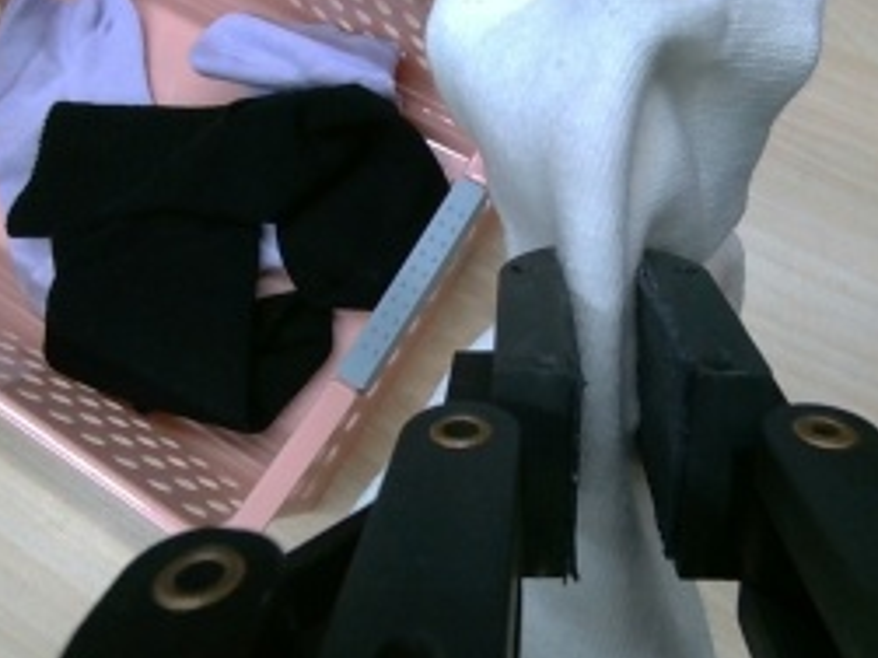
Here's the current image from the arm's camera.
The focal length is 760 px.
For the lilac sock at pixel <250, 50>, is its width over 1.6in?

No.

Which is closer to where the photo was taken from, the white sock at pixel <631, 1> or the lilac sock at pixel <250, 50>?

The white sock.

